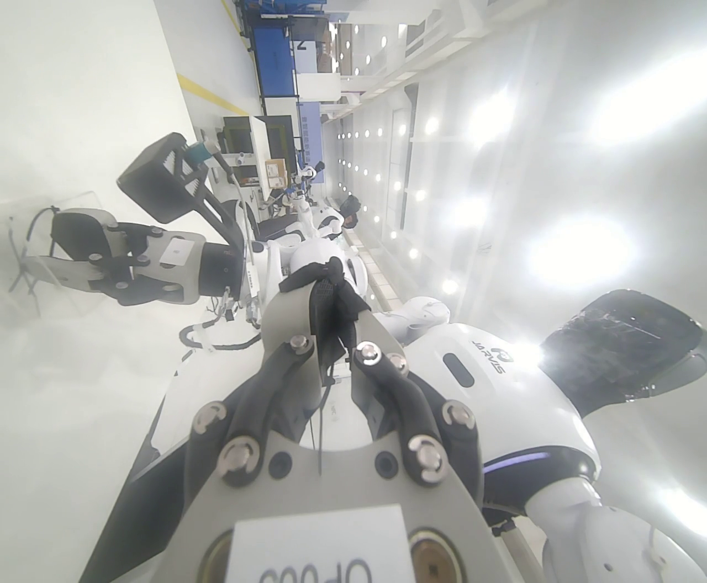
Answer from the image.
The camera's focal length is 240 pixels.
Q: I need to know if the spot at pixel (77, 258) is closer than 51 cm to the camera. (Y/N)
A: Y
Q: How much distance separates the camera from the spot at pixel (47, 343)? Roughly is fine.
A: Looks like 23 cm.
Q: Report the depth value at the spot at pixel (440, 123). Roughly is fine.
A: I'd say 452 cm.
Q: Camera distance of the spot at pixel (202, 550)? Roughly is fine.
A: About 5 cm.
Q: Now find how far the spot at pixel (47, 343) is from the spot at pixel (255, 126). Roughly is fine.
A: Around 204 cm.
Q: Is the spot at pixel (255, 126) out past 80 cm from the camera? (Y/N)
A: Y
